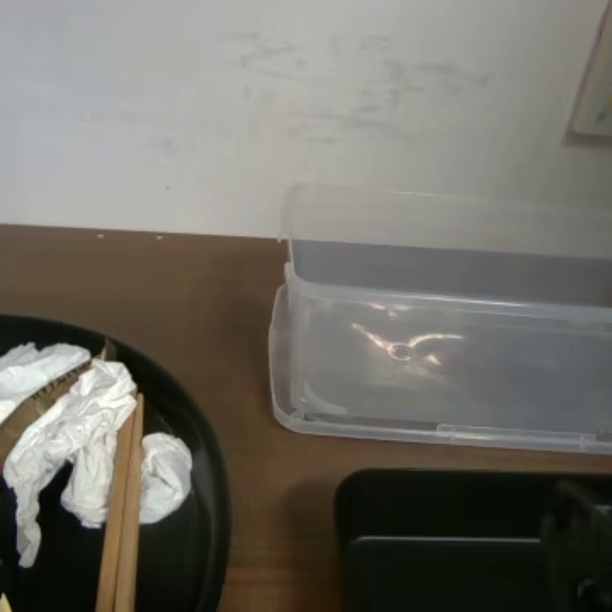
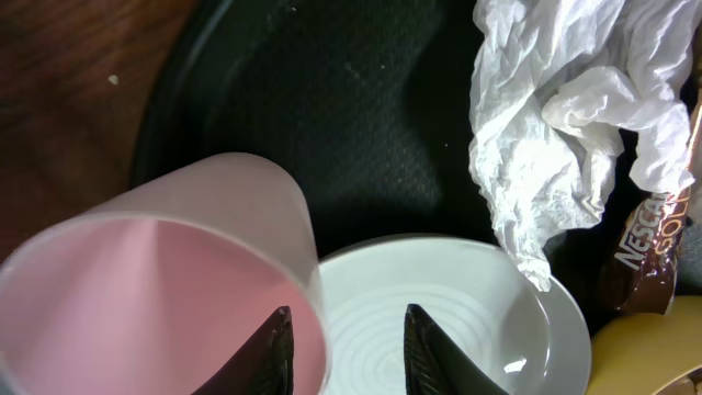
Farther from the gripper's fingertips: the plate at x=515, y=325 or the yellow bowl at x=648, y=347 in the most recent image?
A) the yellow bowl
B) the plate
A)

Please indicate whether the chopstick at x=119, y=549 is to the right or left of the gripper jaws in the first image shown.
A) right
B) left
B)

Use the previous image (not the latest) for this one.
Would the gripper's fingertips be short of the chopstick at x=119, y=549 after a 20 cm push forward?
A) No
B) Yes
A)

